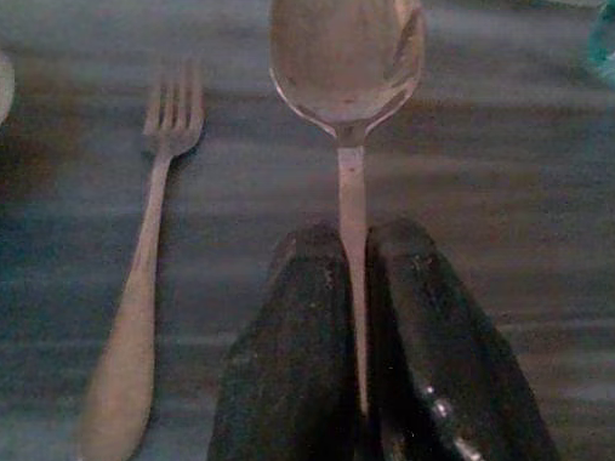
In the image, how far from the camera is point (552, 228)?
0.580ft

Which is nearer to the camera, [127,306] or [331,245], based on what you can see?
[331,245]

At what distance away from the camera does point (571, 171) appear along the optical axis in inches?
7.95

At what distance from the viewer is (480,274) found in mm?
160

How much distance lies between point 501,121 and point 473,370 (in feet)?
0.632

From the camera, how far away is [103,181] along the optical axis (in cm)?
17.6

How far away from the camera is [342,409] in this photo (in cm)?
6.2

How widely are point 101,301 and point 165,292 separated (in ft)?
0.057

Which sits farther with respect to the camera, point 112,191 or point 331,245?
point 112,191

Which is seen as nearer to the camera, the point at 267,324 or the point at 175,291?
the point at 267,324

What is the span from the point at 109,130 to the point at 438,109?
145mm

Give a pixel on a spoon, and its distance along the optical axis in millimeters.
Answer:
[348, 41], 121 millimeters

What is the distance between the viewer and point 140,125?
0.200 meters

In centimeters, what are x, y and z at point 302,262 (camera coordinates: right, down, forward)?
(-0.1, 0.5, 7.5)

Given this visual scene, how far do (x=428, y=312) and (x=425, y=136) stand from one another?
0.159 m

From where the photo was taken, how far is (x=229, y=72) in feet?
0.774

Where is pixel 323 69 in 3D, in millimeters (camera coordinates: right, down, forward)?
(4, -40, 122)

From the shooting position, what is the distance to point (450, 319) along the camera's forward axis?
0.065 metres

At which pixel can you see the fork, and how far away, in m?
(141, 296), 0.142 m
